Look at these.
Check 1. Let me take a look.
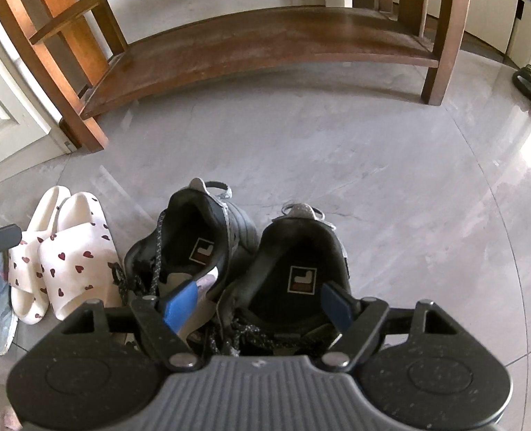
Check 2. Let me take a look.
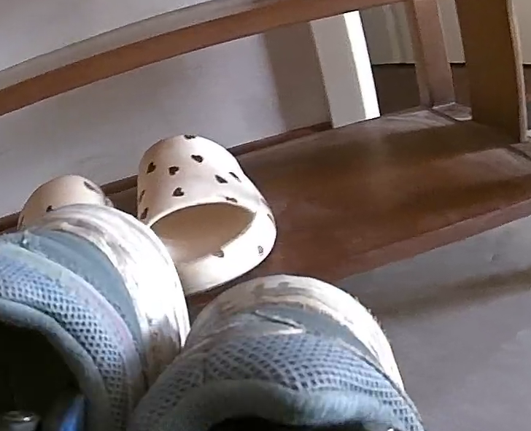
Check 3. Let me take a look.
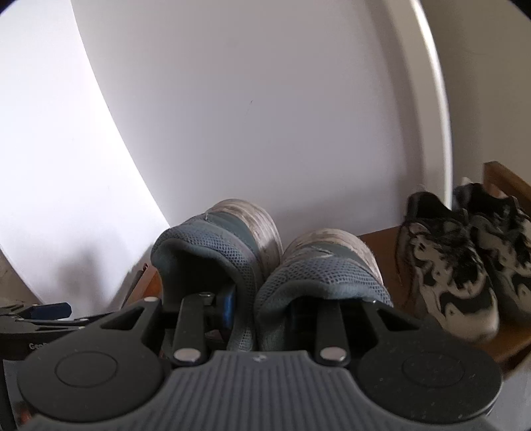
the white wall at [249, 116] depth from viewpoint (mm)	428
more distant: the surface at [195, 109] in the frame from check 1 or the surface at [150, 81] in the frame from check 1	surface at [195, 109] in the frame from check 1
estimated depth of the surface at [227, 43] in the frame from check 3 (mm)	355
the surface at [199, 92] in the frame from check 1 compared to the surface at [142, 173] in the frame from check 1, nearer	surface at [142, 173] in the frame from check 1
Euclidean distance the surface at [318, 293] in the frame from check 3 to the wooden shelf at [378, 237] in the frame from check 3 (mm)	414
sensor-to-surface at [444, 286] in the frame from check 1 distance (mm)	229
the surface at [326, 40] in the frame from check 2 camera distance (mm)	684
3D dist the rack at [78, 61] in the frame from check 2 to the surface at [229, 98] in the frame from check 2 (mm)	399
